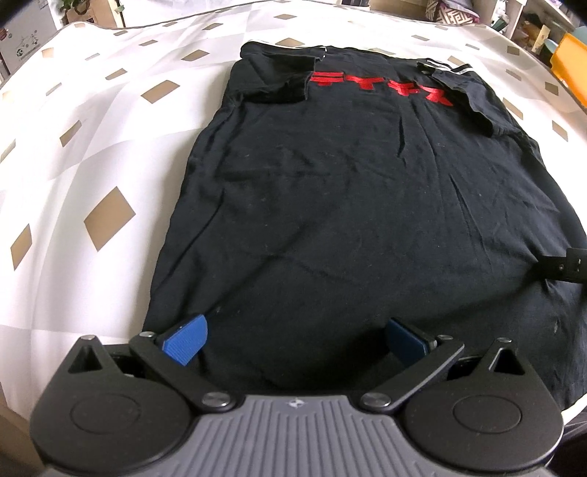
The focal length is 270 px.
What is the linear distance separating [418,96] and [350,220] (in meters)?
0.195

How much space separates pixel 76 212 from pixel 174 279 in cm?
13.6

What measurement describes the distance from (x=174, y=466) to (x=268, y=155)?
19.8 cm

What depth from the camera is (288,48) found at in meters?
0.281

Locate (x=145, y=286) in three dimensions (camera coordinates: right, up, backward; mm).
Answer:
(-96, -19, -157)

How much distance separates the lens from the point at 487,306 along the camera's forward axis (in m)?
0.149

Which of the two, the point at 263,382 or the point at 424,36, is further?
the point at 424,36

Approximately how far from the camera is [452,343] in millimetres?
86

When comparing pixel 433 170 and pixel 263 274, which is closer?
pixel 263 274

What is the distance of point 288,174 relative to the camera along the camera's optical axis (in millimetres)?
189

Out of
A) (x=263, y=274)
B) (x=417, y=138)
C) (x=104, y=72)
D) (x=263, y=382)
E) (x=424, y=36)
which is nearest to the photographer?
(x=263, y=382)

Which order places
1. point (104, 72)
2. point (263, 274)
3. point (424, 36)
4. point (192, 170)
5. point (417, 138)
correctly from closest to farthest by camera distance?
point (263, 274), point (192, 170), point (417, 138), point (104, 72), point (424, 36)

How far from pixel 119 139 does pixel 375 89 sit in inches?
10.69

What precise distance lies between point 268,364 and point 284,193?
0.109 metres

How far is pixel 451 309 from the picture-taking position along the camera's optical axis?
0.149m

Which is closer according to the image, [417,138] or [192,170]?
[192,170]

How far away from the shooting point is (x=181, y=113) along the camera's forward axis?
230mm

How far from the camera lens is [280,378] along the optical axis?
13.2 centimetres

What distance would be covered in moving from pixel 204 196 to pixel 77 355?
13.6 centimetres

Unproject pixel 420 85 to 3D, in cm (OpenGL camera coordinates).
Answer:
(14.7, 19.9, -25.1)

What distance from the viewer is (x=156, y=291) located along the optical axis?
15.0cm

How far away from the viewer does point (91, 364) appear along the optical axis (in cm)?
7.4

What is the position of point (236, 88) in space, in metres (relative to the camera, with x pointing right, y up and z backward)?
(-0.056, 0.162, -0.226)
